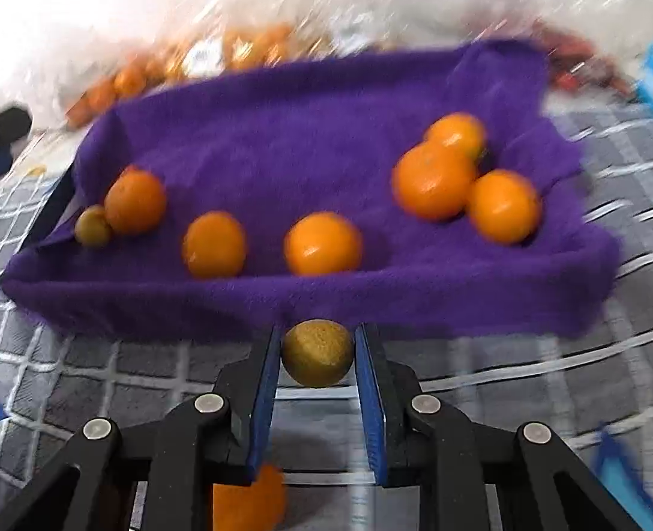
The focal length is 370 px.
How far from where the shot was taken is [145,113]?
0.279 metres

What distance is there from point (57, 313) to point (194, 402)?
0.496 ft

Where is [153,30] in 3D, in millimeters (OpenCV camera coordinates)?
(-233, -313, 386)

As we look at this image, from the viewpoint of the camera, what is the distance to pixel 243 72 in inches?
10.50

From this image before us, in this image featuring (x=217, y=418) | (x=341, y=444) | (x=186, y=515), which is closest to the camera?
(x=186, y=515)

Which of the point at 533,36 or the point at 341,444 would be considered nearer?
the point at 341,444

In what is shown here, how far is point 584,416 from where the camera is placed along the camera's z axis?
117 millimetres

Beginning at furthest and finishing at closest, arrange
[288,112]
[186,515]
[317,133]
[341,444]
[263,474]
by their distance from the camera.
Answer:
[288,112]
[317,133]
[341,444]
[263,474]
[186,515]

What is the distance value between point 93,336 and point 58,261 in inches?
2.75

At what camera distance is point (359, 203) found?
201 millimetres

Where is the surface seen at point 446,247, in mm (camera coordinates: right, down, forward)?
(59, -8, 175)

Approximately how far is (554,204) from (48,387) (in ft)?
0.941

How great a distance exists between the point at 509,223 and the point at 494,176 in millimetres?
24

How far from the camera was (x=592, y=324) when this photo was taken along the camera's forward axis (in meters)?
0.139

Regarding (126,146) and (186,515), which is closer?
(186,515)

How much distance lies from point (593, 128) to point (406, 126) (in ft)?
0.485

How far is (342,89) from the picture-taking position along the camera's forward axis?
0.874ft

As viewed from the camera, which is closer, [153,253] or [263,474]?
[263,474]

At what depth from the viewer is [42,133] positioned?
39.5 cm

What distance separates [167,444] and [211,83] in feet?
0.940

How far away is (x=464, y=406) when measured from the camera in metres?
0.135

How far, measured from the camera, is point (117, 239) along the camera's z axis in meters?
0.217

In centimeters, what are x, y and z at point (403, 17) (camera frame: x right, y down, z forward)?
(6.9, -21.5, 26.6)
